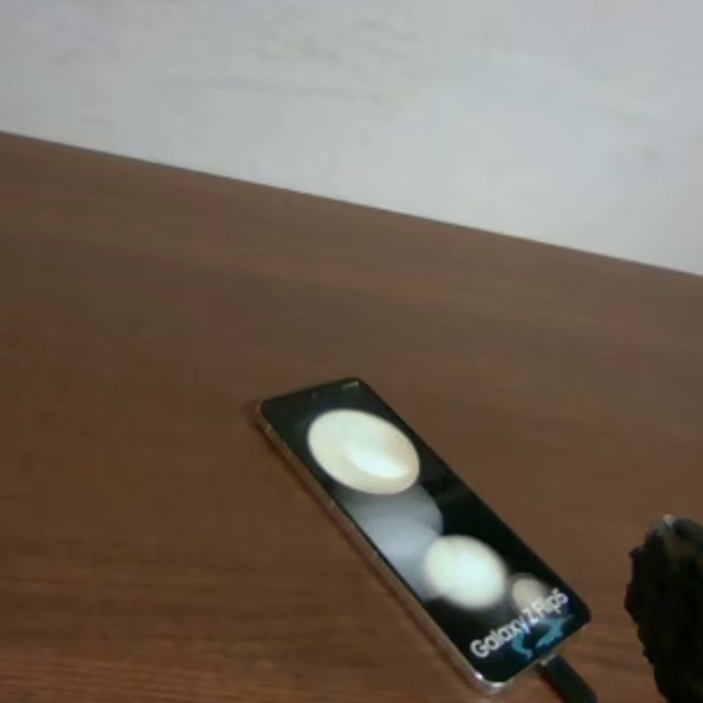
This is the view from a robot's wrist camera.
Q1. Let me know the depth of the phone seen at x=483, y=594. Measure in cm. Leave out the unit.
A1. 30.8

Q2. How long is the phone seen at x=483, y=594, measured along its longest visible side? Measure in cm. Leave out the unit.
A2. 16.3

